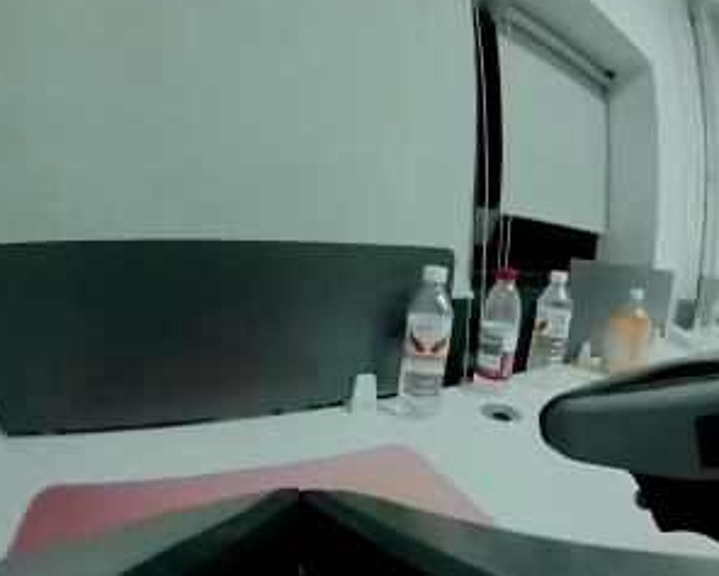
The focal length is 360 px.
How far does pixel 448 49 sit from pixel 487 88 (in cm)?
19.9

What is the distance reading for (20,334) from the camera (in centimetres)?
31.2

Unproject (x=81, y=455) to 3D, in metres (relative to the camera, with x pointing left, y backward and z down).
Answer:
(0.324, -0.331, 0.199)

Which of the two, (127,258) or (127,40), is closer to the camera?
(127,258)

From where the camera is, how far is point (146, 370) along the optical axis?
1.294 ft

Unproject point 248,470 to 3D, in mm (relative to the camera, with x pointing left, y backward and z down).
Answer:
(120, -369, 205)

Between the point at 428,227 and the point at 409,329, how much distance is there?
36.8 centimetres

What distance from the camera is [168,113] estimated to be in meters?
0.528

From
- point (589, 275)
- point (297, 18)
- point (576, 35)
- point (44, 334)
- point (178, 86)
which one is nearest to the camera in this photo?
point (44, 334)

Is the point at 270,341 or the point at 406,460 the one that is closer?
the point at 406,460

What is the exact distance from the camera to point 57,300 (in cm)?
33.0

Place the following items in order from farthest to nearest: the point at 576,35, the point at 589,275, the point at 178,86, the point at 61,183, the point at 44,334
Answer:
the point at 576,35
the point at 589,275
the point at 178,86
the point at 61,183
the point at 44,334

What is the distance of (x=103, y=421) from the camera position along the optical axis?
375mm

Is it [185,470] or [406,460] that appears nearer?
[185,470]

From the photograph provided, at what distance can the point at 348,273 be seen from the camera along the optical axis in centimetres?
50.6

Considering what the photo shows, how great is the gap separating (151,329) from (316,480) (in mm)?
261

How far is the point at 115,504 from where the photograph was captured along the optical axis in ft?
0.892

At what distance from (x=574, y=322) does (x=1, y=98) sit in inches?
47.15

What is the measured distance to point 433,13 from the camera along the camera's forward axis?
0.771m

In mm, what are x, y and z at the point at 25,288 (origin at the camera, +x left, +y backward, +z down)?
(369, -310, -6)

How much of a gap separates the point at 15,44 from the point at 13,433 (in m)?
0.607

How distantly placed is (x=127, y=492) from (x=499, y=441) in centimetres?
47.1

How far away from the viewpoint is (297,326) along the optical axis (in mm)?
483
